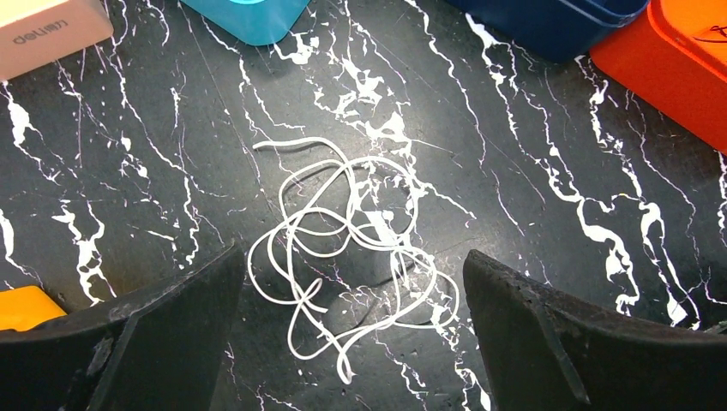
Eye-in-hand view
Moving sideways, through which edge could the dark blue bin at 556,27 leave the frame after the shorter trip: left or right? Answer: right
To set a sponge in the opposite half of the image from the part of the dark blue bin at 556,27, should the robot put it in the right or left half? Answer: left
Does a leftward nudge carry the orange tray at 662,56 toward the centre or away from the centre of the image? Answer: toward the centre
